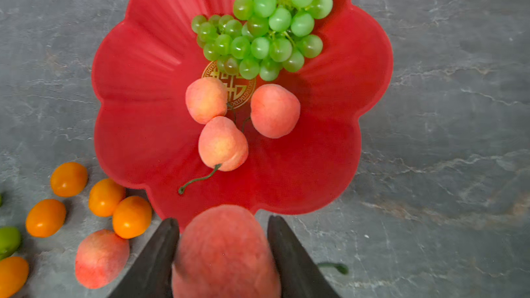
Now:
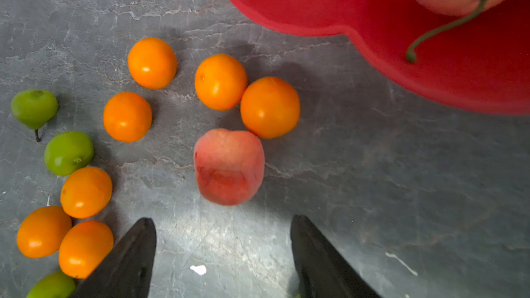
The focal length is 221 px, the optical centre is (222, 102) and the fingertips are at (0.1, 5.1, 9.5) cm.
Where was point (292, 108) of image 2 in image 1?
[142, 219]
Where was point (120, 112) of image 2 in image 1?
[38, 216]
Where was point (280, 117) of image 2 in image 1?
[134, 226]
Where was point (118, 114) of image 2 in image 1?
[37, 218]
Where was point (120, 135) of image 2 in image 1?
[37, 232]
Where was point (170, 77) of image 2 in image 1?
[80, 188]
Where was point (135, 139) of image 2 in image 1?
[48, 235]
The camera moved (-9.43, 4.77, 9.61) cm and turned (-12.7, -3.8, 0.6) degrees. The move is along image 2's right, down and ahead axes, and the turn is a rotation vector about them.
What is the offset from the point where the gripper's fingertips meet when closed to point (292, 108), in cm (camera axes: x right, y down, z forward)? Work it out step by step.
Match in image 1: (142, 219)
Lens distortion: small
With the camera's turn undone = (142, 219) rotated by (12.7, 3.8, -0.6) degrees = (165, 161)
Disparity in x = 165 − 292 = -127 px
Pixels from centre = 165 − 222 = -57 px
Depth = (focal length × move right − pixels from centre × move ahead) / disparity = (221 × (-9.43) − (-57) × 9.61) / (-127) = (-2084.03 − (-547.77)) / (-127) = -1536.26 / (-127) = 12.1 cm
Right of the camera = (x − centre x) × depth / focal length = (292 − 222) × 12.1 / 221 = 3.8 cm
Down from the camera = (y − centre y) × depth / focal length = (108 − 102) × 12.1 / 221 = 0.3 cm
Offset = (right, down, depth) − fingertips = (3.8, 0.3, 12.1) − (0.1, 5.1, 9.5) = (3.7, -4.8, 2.6) cm
Would the fingertips close on that exact spot? no
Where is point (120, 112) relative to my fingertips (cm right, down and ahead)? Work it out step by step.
Match in image 1: (38, 216)
Lens distortion: small, but non-square pixels can throw off triangulation
Depth by eye ≈ 14.3 cm
Right of the camera = (x − centre x) × depth / focal length = (120 − 222) × 14.3 / 221 = -6.6 cm
Down from the camera = (y − centre y) × depth / focal length = (112 − 102) × 14.3 / 221 = 0.6 cm
Offset = (right, down, depth) − fingertips = (-6.6, 0.6, 14.3) − (0.1, 5.1, 9.5) = (-6.7, -4.5, 4.8) cm
Would the fingertips close on that exact spot? no
